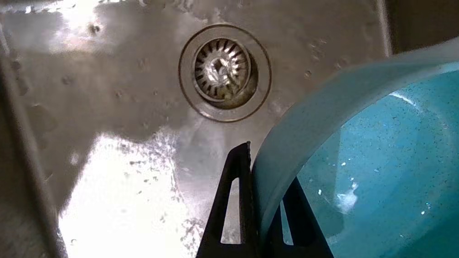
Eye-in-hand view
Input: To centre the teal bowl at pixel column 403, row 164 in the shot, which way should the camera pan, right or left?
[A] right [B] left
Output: A
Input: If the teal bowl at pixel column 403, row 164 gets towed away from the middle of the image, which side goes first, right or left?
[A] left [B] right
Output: B
